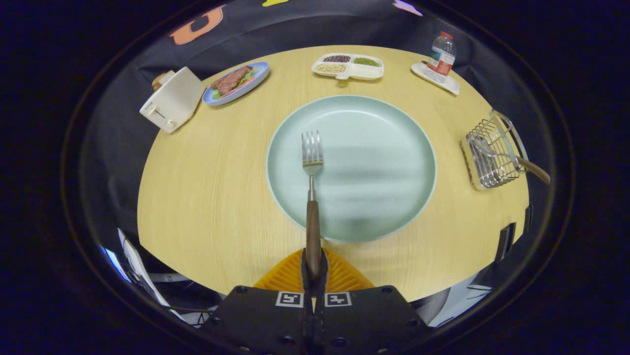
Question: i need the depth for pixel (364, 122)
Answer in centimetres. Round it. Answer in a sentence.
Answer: The distance between the lens and pixel (364, 122) is 21 cm.

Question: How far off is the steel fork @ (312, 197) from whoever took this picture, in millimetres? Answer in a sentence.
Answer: The steel fork @ (312, 197) appears at a camera distance of 163 mm.

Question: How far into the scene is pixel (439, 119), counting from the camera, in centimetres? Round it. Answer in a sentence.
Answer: The estimated depth of pixel (439, 119) from the camera is 21 cm.

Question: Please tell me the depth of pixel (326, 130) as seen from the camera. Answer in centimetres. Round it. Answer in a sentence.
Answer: The distance between the lens and pixel (326, 130) is 21 cm.

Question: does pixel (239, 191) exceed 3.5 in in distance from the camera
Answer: Yes

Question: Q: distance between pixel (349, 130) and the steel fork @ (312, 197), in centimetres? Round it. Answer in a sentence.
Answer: Between pixel (349, 130) and the steel fork @ (312, 197), the distance is 12 cm.

